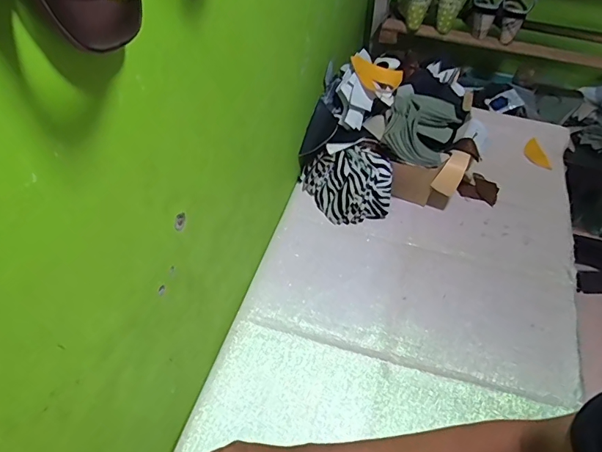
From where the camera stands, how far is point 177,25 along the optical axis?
39.6cm

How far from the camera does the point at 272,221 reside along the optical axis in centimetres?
91.5

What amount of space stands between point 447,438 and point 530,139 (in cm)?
85.4

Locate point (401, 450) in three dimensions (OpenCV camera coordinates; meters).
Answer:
(0.106, 0.236, 0.465)

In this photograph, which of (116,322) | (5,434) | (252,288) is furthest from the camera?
(252,288)

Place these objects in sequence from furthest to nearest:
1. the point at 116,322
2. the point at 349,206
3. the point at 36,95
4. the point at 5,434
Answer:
the point at 349,206 → the point at 116,322 → the point at 5,434 → the point at 36,95

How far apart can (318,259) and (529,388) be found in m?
0.433

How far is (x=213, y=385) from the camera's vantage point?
719 millimetres

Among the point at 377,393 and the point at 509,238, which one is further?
the point at 509,238

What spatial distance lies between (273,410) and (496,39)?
1.081m

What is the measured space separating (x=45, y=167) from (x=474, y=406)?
690mm

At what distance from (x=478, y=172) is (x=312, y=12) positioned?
0.512 meters

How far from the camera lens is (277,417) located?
0.696m

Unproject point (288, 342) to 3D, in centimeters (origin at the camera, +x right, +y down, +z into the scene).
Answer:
(-2.1, 19.9, 76.8)

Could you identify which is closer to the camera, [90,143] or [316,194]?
[90,143]

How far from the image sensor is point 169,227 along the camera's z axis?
48.5 cm

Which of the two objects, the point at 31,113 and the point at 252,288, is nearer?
the point at 31,113

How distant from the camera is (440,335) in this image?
0.791m

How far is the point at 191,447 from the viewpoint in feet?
2.189

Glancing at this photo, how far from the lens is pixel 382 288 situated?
85.2 centimetres

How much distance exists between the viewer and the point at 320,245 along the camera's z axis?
0.920 meters

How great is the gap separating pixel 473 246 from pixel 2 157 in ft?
2.741

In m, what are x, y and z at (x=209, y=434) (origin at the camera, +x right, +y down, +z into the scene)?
(-0.137, 0.313, 0.679)
